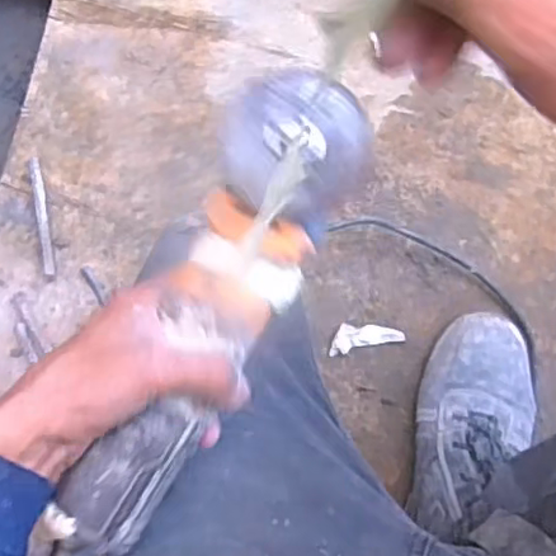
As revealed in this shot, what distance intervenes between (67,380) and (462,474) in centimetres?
42.2

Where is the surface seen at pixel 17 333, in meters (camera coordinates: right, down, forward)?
(-0.277, 0.059, 0.768)

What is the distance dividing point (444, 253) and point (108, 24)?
1.382 feet

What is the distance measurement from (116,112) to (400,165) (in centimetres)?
30.3

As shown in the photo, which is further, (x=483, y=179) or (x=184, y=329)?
(x=483, y=179)

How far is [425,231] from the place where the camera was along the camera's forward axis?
76.2 cm

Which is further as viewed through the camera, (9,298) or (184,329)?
(9,298)

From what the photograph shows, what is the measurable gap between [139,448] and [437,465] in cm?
37.7

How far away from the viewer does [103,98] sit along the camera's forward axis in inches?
29.59

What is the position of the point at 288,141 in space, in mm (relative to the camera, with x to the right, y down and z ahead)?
(6, -76, 401)

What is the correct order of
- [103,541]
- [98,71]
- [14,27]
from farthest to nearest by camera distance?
[14,27] > [98,71] > [103,541]

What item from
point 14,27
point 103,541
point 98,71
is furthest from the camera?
point 14,27

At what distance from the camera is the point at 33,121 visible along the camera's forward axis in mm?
751

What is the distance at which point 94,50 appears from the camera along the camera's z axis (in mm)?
742

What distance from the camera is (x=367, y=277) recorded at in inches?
30.53

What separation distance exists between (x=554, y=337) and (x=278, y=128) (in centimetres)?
50.3

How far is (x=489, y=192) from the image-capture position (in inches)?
30.61

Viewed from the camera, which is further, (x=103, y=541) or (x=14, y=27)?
(x=14, y=27)

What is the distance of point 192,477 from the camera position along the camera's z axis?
0.485 metres

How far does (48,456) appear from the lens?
15.04 inches

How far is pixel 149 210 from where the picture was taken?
2.540 ft

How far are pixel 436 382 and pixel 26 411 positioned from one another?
460mm

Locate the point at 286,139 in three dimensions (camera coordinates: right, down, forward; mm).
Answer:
(5, -77, 401)
